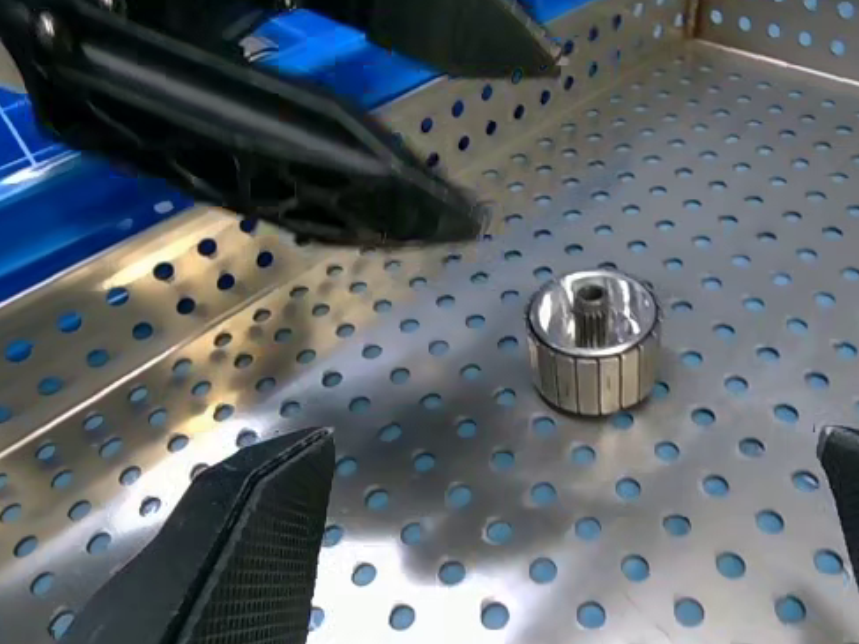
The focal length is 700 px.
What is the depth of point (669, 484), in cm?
17.2
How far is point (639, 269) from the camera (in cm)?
22.7
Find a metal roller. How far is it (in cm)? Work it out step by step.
Location: (593, 318)
Edge pixels: (593, 270), (593, 415)
Size in the image = 415 - 270 = 145 px
Real size ~ 3.9 cm
Distance from the camera = focal length * real size / size in the image = 700 * 3.9 / 145 = 18.8 cm
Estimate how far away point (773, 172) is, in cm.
25.4
